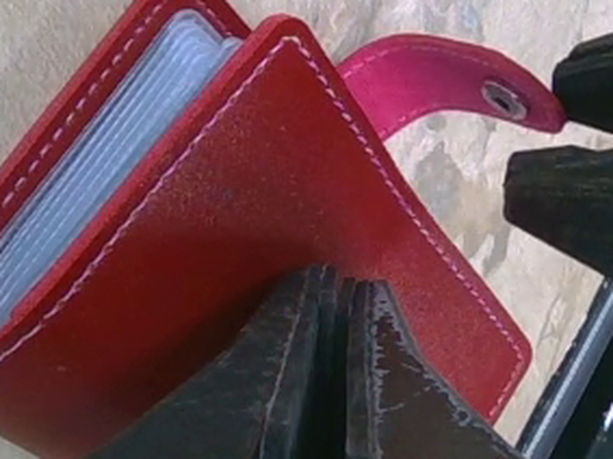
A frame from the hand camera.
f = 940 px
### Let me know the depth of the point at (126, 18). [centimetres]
It's 15.0 cm away.

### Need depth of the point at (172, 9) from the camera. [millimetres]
Maybe 154 mm.

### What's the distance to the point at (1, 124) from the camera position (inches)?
5.7 in from the camera.

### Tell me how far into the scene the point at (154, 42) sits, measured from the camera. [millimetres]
Estimated at 153 mm.

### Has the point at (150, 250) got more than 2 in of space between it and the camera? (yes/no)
yes

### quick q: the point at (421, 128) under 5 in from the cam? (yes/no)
no

